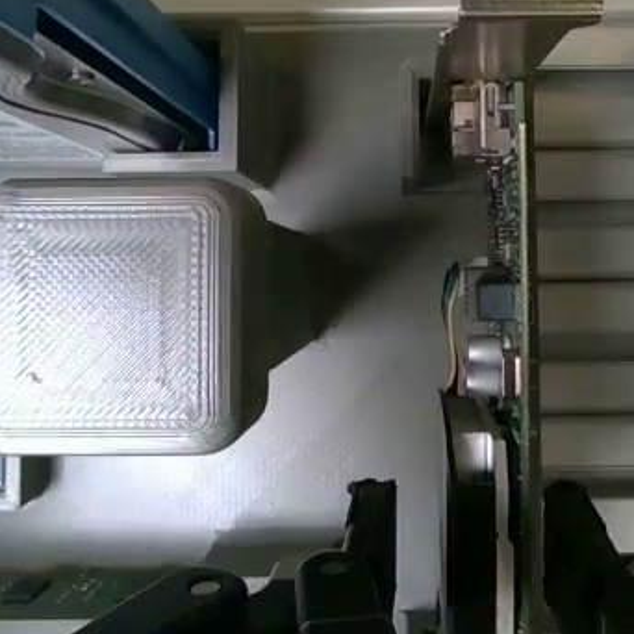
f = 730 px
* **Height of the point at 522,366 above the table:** 8 cm.
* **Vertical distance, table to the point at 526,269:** 8 cm.
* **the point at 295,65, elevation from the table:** 0 cm.
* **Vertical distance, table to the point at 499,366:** 8 cm.
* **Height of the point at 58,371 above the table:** 14 cm.
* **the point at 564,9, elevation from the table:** 12 cm.
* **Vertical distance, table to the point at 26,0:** 12 cm.
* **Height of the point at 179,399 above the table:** 14 cm.
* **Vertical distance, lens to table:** 22 cm.
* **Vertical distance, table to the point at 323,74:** 0 cm.
